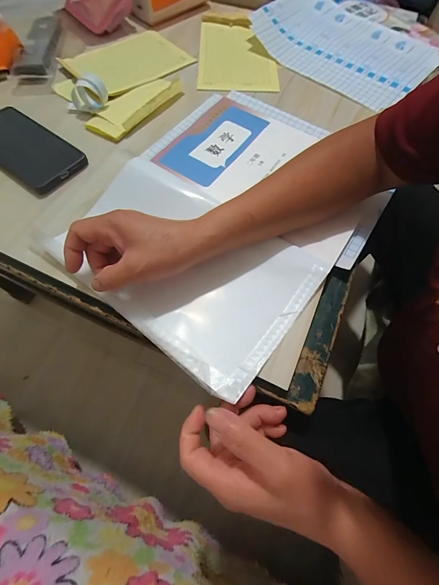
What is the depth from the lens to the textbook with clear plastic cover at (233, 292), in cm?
32.2
